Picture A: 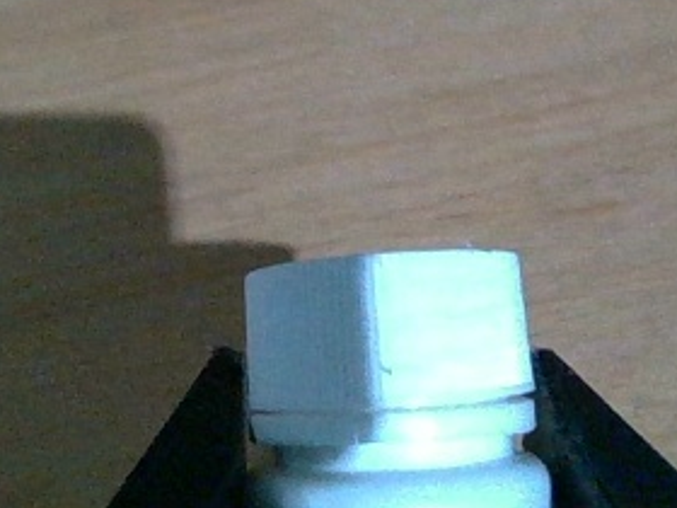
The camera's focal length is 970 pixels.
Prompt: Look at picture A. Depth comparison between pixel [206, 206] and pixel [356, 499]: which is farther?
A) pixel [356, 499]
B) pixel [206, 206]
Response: B)

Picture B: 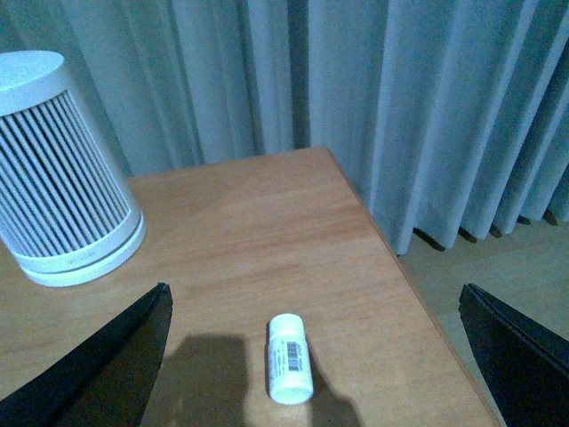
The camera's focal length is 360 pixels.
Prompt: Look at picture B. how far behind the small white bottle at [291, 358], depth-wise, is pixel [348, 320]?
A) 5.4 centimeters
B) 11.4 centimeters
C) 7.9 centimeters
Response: A)

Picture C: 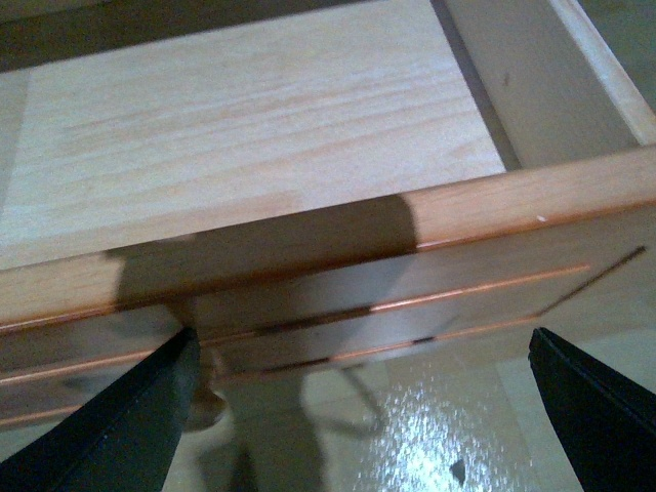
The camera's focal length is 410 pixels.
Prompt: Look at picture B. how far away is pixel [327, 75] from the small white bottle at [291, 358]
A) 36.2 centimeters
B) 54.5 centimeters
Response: B)

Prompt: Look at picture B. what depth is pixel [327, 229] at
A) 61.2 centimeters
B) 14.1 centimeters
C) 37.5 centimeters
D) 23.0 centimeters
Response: C)

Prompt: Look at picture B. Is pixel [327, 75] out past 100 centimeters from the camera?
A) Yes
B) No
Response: B)

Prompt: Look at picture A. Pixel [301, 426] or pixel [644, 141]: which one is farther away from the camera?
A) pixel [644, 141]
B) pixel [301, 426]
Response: A)

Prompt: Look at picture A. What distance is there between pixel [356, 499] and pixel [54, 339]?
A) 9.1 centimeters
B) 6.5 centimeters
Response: A)

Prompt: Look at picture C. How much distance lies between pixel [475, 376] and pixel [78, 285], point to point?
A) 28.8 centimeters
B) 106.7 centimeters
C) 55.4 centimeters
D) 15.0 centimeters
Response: C)

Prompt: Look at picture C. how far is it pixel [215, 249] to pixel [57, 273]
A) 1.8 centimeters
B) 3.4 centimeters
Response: B)

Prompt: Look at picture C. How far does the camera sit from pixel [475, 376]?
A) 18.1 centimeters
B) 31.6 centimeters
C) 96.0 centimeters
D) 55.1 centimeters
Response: D)

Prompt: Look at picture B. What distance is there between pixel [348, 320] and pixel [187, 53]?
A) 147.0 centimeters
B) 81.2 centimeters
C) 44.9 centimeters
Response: C)

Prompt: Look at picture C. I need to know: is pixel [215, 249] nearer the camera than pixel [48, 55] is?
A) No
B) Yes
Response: B)

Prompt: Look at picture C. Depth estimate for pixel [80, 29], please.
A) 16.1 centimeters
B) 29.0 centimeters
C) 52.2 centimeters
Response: B)

